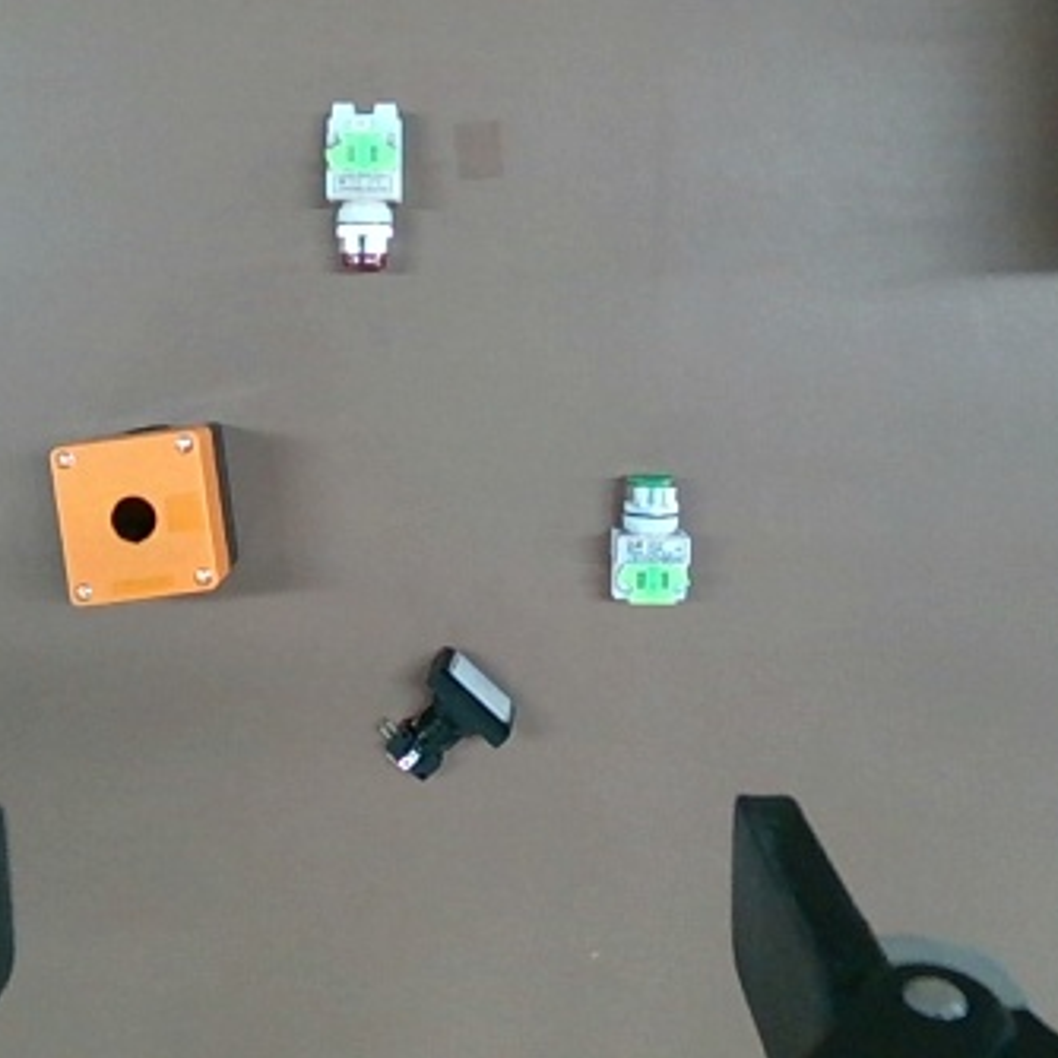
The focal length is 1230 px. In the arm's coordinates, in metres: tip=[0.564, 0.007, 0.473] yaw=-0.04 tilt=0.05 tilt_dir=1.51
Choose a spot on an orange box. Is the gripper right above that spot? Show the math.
Orange box: at (147, 533)
Going straight down, the gripper lands at: (438, 445)
Gap right in the picture ≈ -0.141 m
Gap up in the picture ≈ -0.035 m
Picture right, in the arm's axes = (cos(yaw), sin(yaw)) = (cos(-0.04), sin(-0.04)) = (0.999, -0.040)
Picture up, in the arm's axes = (-sin(yaw), cos(yaw)) = (0.040, 0.999)
Move = gap right × picture right + gap up × picture up = -0.141 × (0.999, -0.040) + (-0.035) × (0.040, 0.999) = (-0.142, -0.029) m
Goal = tip + move = (0.564, 0.007) + (-0.142, -0.029) = (0.422, -0.022) m
Length of the move = √((-0.142)² + (-0.029)²) = 0.145 m
Lined up (within 0.02 m)? 0.145 ≥ 0.02, so no
